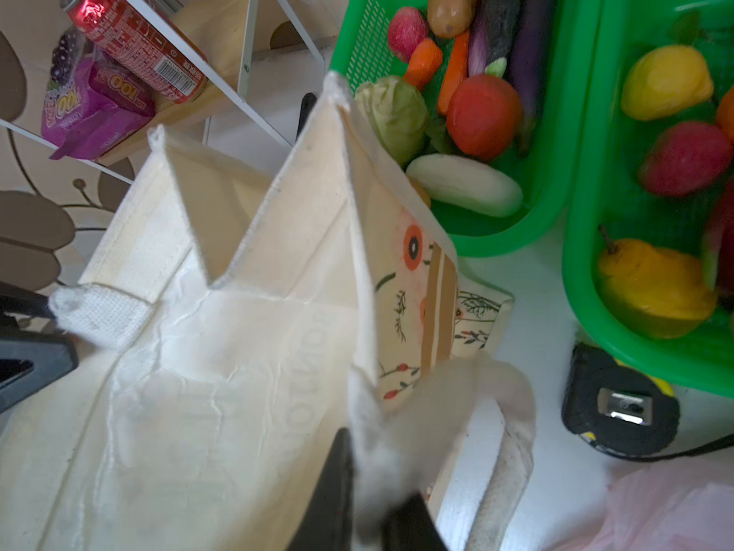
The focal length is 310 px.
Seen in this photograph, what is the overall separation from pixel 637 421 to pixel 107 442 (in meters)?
0.349

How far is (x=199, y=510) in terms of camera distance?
18.6 centimetres

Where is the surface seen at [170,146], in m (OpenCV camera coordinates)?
(-0.073, -0.045, 0.113)

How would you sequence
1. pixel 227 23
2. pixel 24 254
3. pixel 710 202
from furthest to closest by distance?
pixel 24 254, pixel 227 23, pixel 710 202

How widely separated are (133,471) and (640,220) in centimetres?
41.8

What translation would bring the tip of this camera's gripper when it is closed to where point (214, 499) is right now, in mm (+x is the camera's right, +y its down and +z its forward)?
(-91, 78, 92)

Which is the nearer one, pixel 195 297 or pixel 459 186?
pixel 195 297

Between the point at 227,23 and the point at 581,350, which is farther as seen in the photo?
the point at 227,23

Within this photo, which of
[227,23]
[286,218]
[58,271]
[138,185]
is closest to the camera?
[286,218]

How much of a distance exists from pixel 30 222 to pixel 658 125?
83.8 cm

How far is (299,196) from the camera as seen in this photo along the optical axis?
0.317 ft

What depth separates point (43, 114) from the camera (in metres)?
0.381

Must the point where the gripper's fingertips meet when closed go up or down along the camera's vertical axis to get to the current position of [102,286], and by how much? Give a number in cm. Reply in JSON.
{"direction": "up", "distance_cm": 4.4}

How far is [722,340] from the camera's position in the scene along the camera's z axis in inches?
8.33

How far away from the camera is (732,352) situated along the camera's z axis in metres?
0.198

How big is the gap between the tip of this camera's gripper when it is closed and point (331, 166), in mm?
81

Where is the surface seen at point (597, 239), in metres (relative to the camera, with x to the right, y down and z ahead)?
(0.165, -0.024, 0.221)

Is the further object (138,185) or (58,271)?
(58,271)

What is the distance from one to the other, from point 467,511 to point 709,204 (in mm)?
325

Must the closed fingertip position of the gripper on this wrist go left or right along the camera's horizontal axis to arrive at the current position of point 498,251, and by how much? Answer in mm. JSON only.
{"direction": "right", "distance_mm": 105}

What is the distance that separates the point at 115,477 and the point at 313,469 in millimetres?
109

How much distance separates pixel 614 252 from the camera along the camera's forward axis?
0.218 meters

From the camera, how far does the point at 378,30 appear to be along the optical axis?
1.312 feet

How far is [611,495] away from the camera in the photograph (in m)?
0.248

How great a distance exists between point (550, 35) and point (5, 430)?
50.8cm

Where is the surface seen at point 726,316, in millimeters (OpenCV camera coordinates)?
(262, 28, 224)

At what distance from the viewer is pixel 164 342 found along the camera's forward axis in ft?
0.561
